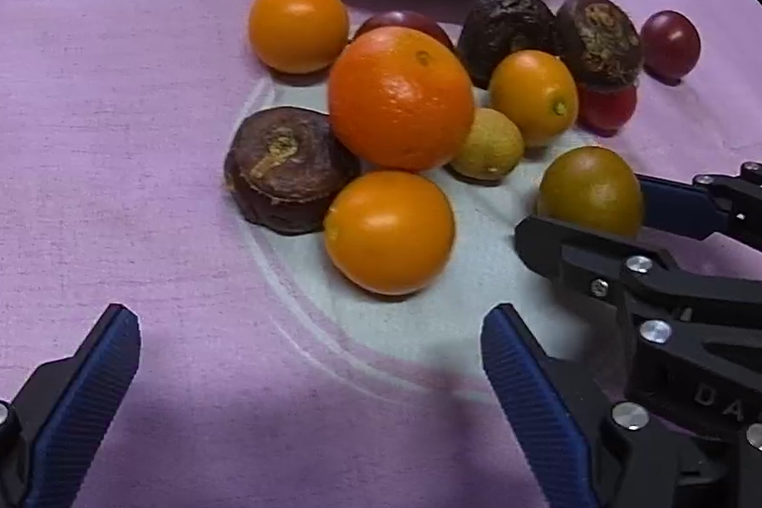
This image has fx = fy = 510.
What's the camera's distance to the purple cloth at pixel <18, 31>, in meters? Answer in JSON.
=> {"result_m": 0.199}
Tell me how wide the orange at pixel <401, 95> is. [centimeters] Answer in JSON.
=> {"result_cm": 4.1}
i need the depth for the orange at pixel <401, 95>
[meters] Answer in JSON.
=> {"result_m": 0.129}
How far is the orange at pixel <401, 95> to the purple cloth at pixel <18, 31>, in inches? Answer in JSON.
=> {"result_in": 7.0}
